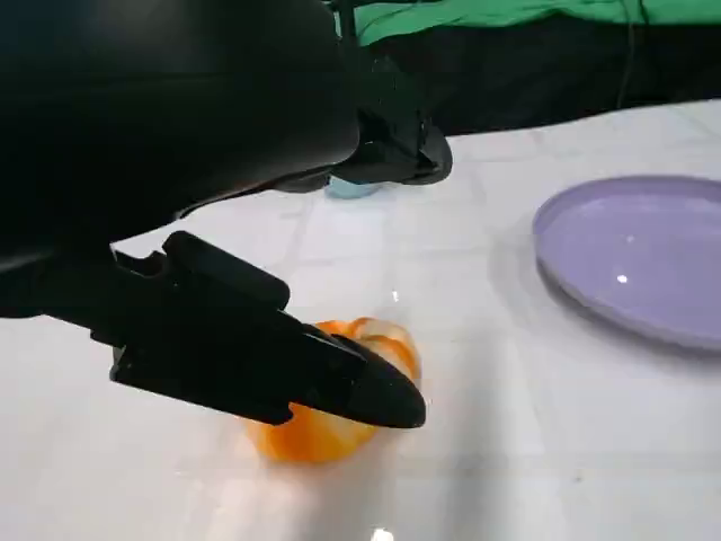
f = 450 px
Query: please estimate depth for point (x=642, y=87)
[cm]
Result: 71.6 cm
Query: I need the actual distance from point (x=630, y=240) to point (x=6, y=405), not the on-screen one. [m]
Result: 0.472 m
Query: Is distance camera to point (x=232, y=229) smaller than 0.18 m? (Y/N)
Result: N
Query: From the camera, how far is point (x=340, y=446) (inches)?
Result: 9.1 in
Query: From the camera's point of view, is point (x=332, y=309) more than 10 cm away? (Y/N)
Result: Y
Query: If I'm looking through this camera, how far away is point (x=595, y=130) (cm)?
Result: 54.5 cm
